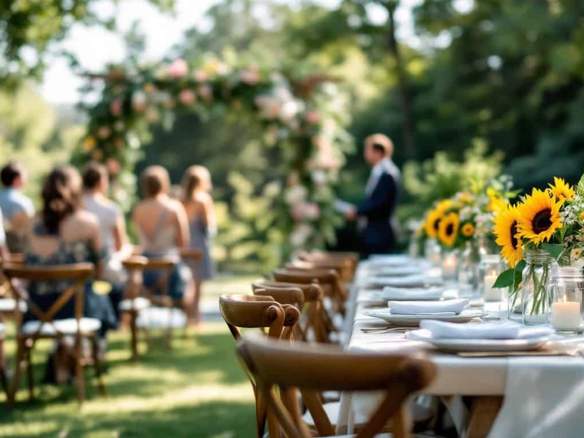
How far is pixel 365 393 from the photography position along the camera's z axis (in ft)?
7.72

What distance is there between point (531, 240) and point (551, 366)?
0.73 m

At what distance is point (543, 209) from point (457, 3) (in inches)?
696

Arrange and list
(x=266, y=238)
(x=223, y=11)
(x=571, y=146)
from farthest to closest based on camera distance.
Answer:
(x=223, y=11)
(x=571, y=146)
(x=266, y=238)

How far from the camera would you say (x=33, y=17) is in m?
10.4

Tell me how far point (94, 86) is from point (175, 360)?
159 inches

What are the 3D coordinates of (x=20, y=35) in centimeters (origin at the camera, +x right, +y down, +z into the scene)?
(-328, -222, 1000)

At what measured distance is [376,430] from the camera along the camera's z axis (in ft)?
5.57

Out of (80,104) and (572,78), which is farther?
(572,78)

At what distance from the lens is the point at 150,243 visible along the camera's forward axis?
7.90 meters

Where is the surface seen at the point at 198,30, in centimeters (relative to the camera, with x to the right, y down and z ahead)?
(-416, -841, 3667)

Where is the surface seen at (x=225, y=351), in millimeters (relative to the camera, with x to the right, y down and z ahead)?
(-616, 1225, 7619)

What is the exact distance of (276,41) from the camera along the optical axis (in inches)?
1406

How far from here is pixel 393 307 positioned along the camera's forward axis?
2716mm

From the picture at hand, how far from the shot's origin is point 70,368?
20.3ft

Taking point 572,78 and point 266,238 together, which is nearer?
point 266,238

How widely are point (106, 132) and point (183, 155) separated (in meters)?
23.0

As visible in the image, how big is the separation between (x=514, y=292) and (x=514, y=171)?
15.0m

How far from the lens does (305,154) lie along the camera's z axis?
9.76m

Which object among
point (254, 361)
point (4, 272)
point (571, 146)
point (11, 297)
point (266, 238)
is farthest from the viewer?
point (571, 146)

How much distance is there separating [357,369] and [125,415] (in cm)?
376

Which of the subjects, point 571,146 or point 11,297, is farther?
point 571,146

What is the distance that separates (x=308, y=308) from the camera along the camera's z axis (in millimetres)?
3406
